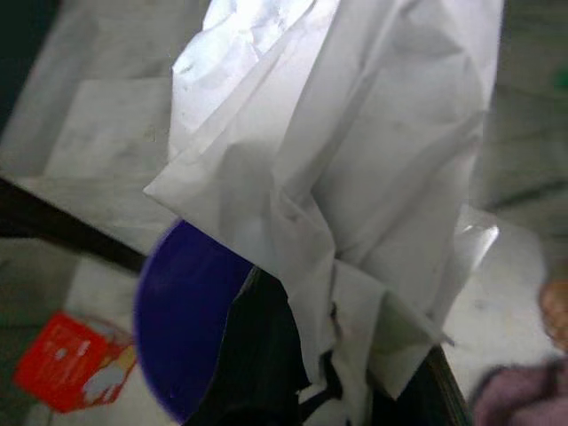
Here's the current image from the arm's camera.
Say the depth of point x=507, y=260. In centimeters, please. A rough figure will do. About 61 cm.
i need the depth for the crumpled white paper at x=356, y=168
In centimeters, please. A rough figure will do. Depth: 7 cm.
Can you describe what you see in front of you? A large piece of crumpled white paper fills much of the view, just above the dark gripper. Behind it are a round, deep blue object and a red packet on a pale tiled floor. Something pinkish and fuzzy shows at the lower right corner.
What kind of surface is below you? A pale tiled floor.
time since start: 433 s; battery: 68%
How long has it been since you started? It has been 433 seconds since I started.
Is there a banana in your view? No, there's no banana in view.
